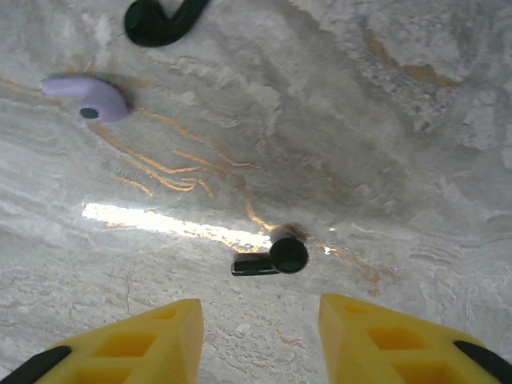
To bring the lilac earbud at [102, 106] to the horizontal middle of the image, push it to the right.
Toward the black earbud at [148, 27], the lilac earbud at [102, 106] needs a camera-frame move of 1.8 cm to the right, 2.2 cm up and 0.7 cm back.
